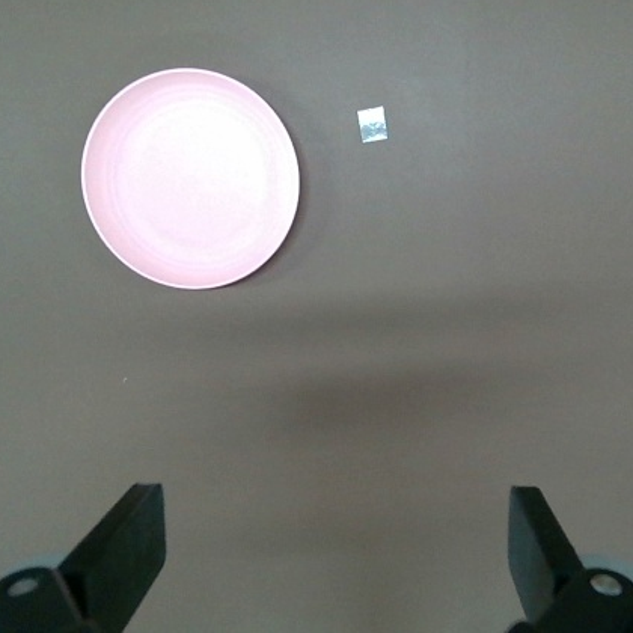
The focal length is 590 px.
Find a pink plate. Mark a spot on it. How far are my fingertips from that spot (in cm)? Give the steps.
Where the fingertips would meet: pixel (338, 498), depth ≈ 16.4 cm
Pink plate: pixel (192, 174), depth ≈ 54.7 cm
Forward = object depth − fingertip depth = 54.7 − 16.4 = 38.3 cm
Right of the fingertips ≈ -16.2 cm
Down from the fingertips ≈ -16.0 cm
Straight-line distance = √(forward² + right² + down²) = √(38.3² + (-16.2)² + (-16.0)²) = 44.6 cm
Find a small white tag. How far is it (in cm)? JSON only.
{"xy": [373, 121], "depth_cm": 54.5}
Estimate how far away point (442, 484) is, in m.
0.595
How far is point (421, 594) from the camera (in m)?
0.612
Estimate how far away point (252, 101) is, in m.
0.524
